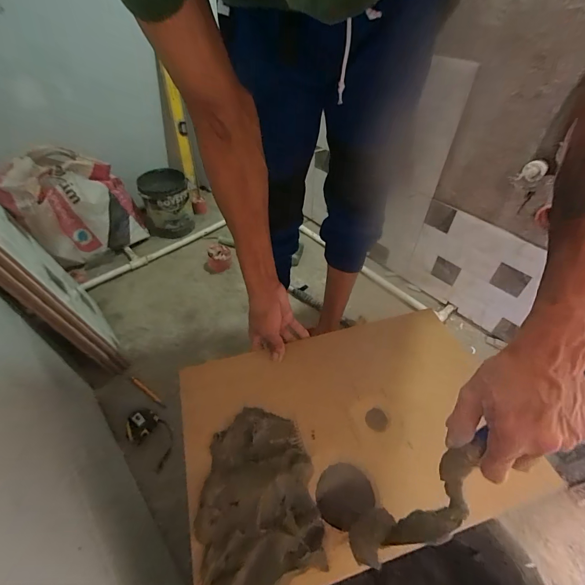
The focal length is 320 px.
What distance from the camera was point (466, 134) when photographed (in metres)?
0.73

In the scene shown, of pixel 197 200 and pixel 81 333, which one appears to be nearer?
pixel 81 333

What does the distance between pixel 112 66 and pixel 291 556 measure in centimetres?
164.3

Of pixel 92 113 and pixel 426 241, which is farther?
pixel 92 113

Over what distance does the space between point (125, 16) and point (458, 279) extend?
160.8 cm

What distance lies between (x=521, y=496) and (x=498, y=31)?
3.125ft

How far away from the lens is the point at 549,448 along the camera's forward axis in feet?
0.84

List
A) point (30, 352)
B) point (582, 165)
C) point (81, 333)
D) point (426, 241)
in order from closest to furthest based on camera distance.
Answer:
1. point (582, 165)
2. point (30, 352)
3. point (81, 333)
4. point (426, 241)

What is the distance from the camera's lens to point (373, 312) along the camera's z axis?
3.730ft

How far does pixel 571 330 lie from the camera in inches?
10.23

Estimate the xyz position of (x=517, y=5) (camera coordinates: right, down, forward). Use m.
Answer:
(0.405, -0.516, 0.576)

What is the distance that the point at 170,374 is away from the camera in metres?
0.88

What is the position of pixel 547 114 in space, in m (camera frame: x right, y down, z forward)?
(0.496, -0.347, 0.623)

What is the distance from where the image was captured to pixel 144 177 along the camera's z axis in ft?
4.16

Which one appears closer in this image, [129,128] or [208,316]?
[208,316]

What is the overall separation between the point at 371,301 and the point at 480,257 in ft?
1.27

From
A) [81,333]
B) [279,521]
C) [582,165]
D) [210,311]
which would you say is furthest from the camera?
[210,311]

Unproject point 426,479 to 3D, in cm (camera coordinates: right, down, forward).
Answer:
(16.7, 23.2, 39.8)

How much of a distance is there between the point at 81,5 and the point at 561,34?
1513 millimetres

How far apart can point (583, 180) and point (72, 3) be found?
1.65m

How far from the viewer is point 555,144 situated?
0.64m

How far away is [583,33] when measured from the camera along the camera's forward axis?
21.33 inches

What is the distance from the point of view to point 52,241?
104.3 cm
